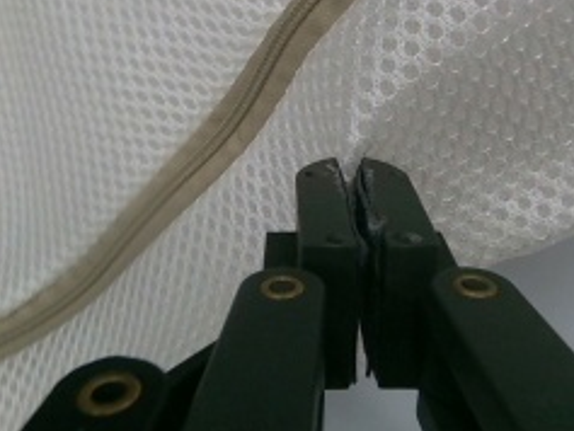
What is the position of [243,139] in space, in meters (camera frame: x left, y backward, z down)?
(0.011, -0.135, -0.020)

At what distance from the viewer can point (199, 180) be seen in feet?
0.474

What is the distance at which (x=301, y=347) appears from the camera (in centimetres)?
6.1

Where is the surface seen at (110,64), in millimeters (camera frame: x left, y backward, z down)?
(52, -157, -45)

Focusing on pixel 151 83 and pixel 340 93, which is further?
pixel 151 83

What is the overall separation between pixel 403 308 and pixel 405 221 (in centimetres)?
1.3

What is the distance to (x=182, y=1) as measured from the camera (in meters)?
0.141

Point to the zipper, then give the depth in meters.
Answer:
(204,141), 0.143 meters

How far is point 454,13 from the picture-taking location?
0.100 meters

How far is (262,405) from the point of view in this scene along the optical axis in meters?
0.053

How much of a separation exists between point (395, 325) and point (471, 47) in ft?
0.189

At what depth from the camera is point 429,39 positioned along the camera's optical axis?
102mm

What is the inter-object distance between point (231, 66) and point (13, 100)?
0.085m

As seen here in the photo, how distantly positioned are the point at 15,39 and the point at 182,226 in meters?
0.088

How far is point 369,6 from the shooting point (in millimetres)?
112

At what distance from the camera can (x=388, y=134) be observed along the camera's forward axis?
0.107 m

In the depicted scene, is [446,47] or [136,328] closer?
[446,47]

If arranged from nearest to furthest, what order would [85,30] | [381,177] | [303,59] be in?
[381,177], [303,59], [85,30]

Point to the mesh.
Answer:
(105, 54)
